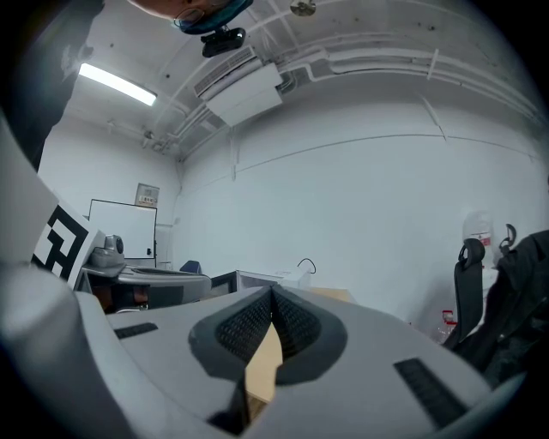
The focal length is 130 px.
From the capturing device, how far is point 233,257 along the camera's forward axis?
1460 millimetres

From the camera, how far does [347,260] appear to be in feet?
3.051

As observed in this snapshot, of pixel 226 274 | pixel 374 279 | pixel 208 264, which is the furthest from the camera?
pixel 208 264

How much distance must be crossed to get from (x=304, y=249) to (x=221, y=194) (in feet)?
4.304

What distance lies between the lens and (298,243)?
3.741ft

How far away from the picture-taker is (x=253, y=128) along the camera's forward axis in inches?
63.85

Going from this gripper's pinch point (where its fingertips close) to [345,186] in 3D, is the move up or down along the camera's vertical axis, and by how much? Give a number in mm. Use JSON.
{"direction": "up", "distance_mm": 346}

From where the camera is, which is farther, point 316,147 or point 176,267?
point 176,267

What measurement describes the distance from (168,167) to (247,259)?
2.595m

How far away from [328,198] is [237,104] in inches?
59.86

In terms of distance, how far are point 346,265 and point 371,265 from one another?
0.199m

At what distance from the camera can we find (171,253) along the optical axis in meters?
2.192

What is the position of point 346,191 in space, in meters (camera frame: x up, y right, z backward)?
(0.247, 0.617, -1.001)

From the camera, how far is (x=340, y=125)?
1067 mm

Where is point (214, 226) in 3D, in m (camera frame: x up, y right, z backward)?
(-0.084, -0.799, -1.677)

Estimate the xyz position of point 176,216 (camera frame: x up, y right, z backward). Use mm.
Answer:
(86, -2000, -2302)

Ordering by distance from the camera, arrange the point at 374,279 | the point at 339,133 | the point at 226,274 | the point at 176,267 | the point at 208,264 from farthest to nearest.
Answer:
the point at 176,267
the point at 208,264
the point at 339,133
the point at 374,279
the point at 226,274

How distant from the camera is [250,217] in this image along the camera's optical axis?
141.3 centimetres

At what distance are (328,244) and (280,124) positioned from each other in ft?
4.949

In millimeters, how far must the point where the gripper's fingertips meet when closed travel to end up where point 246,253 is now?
1343

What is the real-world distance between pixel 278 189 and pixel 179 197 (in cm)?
227.0

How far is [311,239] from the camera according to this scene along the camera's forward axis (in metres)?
1.089

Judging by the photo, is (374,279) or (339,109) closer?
(374,279)

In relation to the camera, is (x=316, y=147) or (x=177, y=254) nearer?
(x=316, y=147)

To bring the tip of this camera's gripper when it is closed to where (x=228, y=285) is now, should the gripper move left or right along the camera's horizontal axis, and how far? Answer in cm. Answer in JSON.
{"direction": "left", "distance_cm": 25.4}

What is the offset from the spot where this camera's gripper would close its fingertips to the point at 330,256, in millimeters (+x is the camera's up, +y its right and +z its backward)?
(-246, 479, -890)

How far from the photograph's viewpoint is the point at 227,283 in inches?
26.88
